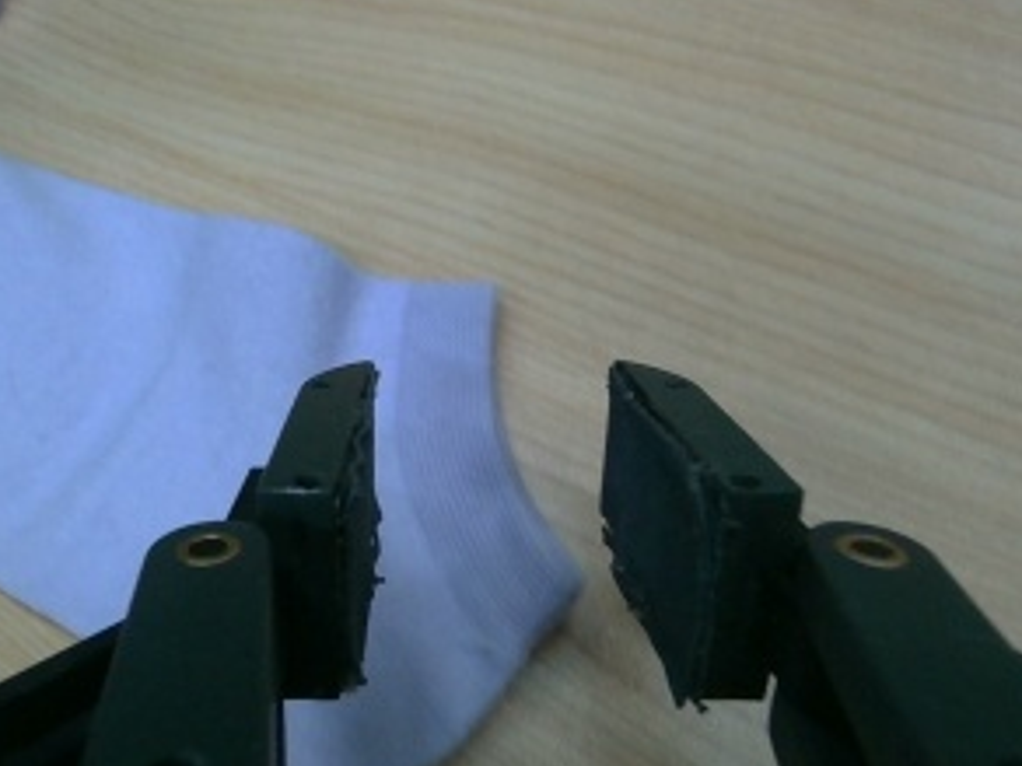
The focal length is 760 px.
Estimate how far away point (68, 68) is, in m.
0.198
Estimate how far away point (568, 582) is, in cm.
12.0
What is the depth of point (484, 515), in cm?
12.7
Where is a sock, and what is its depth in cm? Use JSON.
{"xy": [47, 348], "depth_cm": 15.6}
